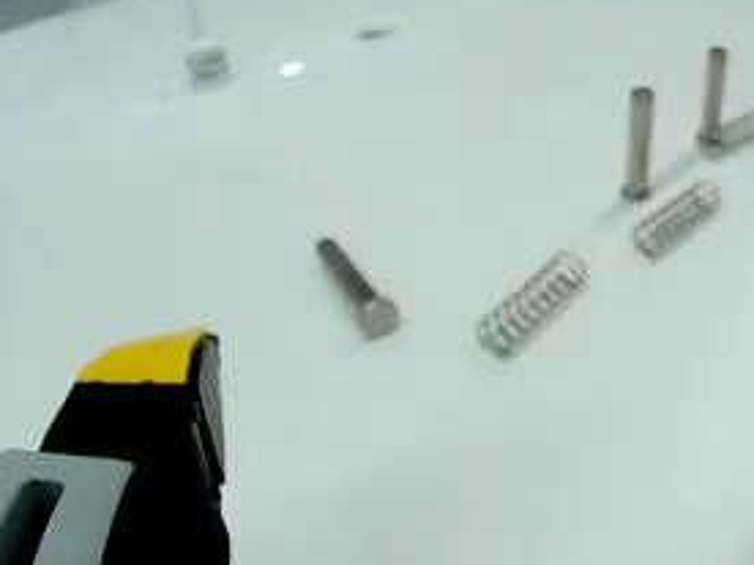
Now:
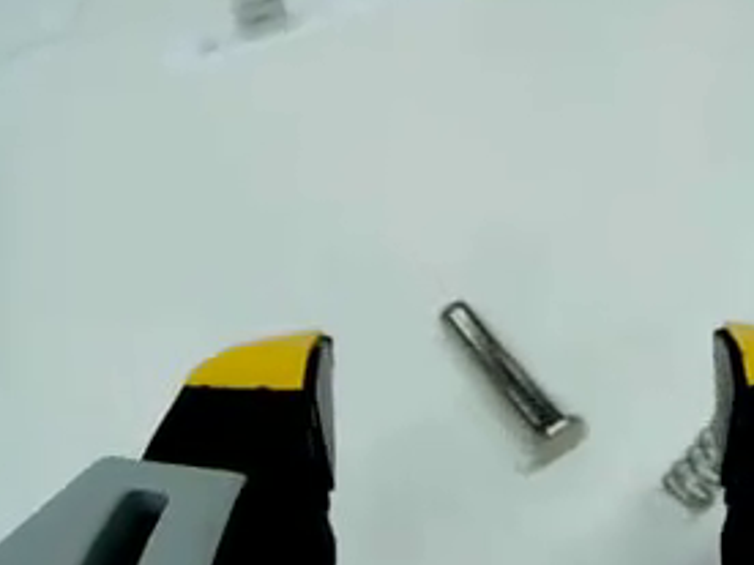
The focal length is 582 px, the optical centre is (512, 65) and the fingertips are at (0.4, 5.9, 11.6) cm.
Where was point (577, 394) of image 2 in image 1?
[409, 296]
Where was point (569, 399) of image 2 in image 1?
[406, 298]
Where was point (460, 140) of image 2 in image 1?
[358, 150]
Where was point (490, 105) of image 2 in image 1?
[385, 126]
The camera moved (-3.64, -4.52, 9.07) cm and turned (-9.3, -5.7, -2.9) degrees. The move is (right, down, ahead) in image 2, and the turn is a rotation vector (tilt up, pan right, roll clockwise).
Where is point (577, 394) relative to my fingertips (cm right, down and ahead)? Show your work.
In image 1: (409, 296)
Lens distortion: too large to triangulate
Depth ≈ 15.3 cm
Right of the camera ≈ 2.0 cm
Down from the camera ≈ 9.8 cm
From the fingertips = (right, down, depth) - fingertips = (2.0, 9.8, 15.3) - (0.4, 5.9, 11.6) = (1.6, 3.9, 3.7) cm
Would closing now pinch that exact spot? no
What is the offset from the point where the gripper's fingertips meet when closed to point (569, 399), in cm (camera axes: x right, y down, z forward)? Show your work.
In image 1: (406, 298)
Lens distortion: too large to triangulate
Depth ≈ 15.1 cm
Right of the camera ≈ 1.7 cm
Down from the camera ≈ 9.9 cm
From the fingertips = (right, down, depth) - fingertips = (1.7, 9.9, 15.1) - (0.4, 5.9, 11.6) = (1.3, 4.0, 3.5) cm
Would closing now pinch that exact spot? no
